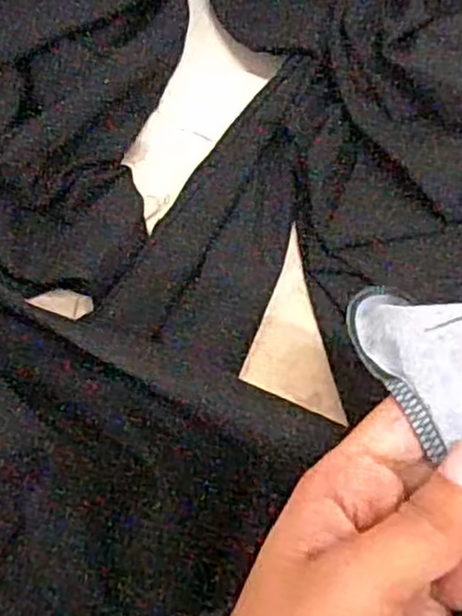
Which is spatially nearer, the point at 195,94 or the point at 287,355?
the point at 287,355

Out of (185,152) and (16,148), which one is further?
(185,152)

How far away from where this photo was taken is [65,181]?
435mm

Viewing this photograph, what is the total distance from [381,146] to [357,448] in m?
0.248

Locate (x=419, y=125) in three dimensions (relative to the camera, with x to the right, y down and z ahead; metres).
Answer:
(0.115, -0.113, 0.428)

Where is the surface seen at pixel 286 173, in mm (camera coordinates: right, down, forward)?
(35, -86, 441)

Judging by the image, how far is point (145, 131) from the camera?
49.1cm

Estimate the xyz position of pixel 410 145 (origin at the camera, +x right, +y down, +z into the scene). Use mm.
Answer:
(110, -101, 429)

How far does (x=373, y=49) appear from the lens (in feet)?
1.409

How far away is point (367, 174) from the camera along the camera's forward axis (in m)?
0.434

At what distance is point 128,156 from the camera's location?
0.478 metres

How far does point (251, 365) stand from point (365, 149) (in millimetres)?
150

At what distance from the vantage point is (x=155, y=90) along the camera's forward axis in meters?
0.500

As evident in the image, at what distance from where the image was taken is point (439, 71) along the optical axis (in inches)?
16.67

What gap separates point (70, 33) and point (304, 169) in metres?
0.190

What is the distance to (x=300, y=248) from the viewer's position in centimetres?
43.8

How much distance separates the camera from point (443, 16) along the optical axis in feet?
1.390

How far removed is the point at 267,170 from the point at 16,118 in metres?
0.170

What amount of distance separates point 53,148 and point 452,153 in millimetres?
248

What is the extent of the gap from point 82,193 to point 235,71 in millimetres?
178
